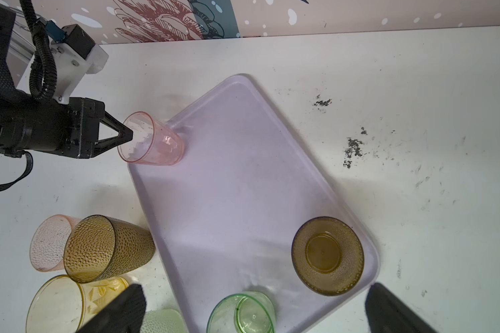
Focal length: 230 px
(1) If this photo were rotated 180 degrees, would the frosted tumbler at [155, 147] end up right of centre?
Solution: yes
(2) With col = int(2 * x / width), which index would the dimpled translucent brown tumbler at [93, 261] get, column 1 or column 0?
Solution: column 0
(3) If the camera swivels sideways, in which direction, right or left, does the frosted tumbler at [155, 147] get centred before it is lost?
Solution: left
